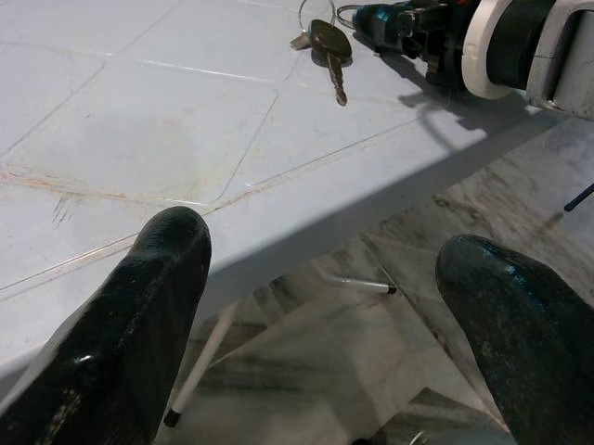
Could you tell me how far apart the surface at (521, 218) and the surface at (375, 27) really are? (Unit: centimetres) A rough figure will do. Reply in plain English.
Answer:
113 centimetres
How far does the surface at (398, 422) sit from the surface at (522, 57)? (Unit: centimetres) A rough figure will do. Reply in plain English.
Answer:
About 82 centimetres apart.
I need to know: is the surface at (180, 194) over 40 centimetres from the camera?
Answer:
No
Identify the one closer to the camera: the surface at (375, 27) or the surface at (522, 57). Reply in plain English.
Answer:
Going with the surface at (522, 57).
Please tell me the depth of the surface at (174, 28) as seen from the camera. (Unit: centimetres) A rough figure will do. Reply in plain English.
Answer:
The camera is 27 centimetres from the surface at (174, 28).
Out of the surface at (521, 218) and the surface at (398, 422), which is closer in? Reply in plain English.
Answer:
The closer one is the surface at (398, 422).
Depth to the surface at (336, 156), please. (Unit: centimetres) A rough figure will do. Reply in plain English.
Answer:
Roughly 21 centimetres from the viewpoint.
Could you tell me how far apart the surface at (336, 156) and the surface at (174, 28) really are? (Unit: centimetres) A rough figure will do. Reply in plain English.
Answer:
roughly 17 centimetres
